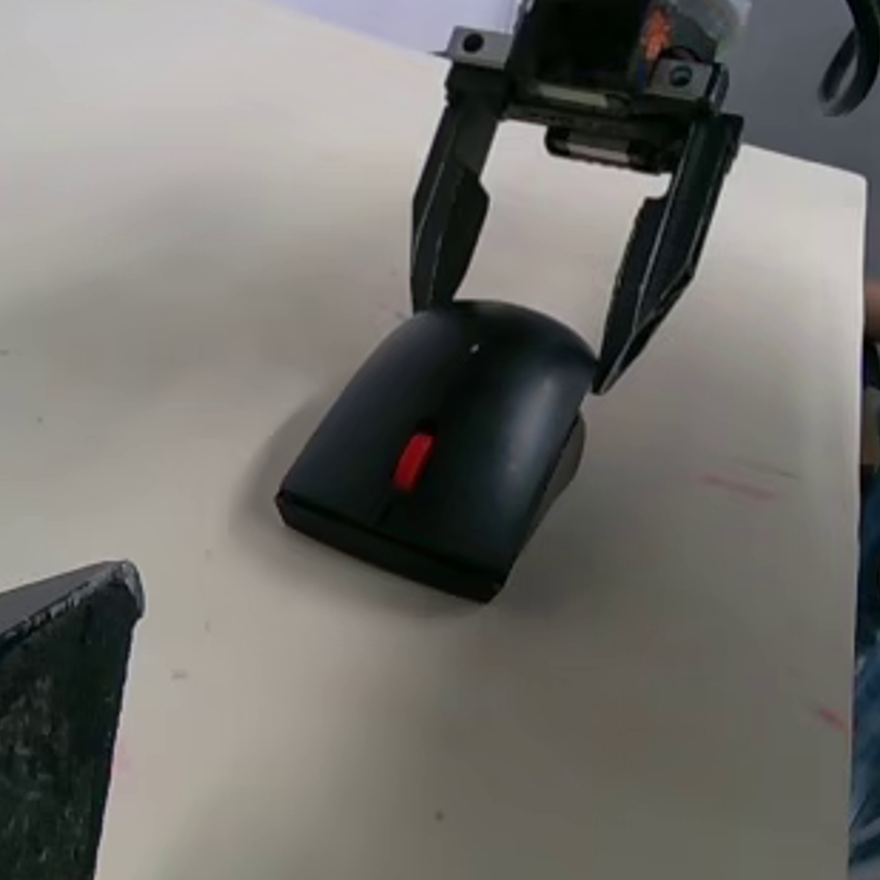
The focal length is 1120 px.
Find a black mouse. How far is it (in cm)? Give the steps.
Position in the image: (445, 451)
Edges: (353, 377), (549, 504)
Span in pixels = sqrt((549 - 353)^2 + (504 - 377)^2) = 234 px
Physical span: about 5.9 cm
Depth = focal length * physical span / span in pixels = 1120 * 5.9 / 234 = 28.2 cm
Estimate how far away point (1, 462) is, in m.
0.26
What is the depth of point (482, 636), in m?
0.24
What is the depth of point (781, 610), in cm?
27.8
